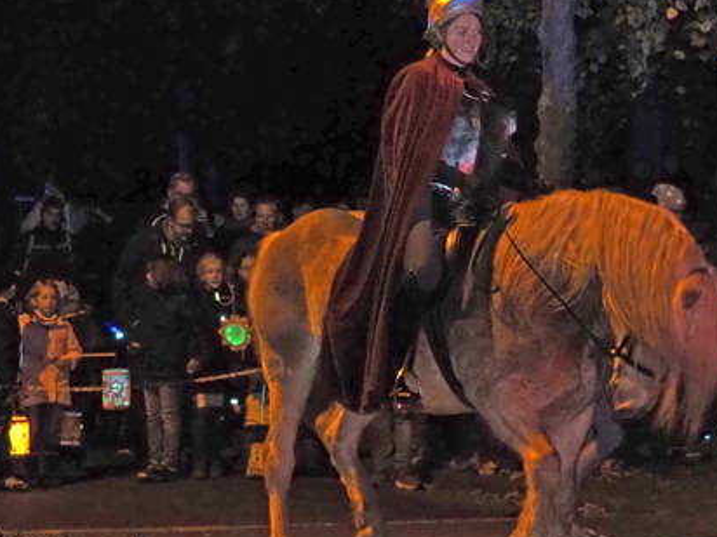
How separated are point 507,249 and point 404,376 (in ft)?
3.25

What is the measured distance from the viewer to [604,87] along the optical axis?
83.3ft

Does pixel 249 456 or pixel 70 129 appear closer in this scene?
pixel 249 456

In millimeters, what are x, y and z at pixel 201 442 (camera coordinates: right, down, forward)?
(-1235, 1364, 16552)

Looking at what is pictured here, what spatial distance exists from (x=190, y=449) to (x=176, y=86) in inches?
449

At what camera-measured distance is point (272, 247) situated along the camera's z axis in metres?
11.8

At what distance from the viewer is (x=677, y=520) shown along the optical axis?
13925mm

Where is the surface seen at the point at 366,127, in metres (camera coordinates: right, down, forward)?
(0.11, -2.00, 30.00)

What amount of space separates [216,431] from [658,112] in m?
13.8

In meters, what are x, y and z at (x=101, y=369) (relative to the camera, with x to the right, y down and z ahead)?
(-2.11, 0.83, 17.31)

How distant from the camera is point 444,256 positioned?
10431mm

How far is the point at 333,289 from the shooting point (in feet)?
35.1

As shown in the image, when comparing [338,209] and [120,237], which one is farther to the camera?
[120,237]

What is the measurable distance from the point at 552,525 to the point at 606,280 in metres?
1.20

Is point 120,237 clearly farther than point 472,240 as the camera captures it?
Yes

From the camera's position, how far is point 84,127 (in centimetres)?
2763

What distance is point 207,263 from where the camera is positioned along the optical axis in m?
17.0

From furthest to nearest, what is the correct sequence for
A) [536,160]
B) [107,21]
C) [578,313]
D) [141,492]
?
[107,21] → [536,160] → [141,492] → [578,313]

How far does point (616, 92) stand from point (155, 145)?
7.39 meters

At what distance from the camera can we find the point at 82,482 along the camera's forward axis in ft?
53.3

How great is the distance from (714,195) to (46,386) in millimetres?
10543

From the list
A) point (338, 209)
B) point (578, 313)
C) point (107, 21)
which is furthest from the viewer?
point (107, 21)

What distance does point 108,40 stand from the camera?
26.1 m
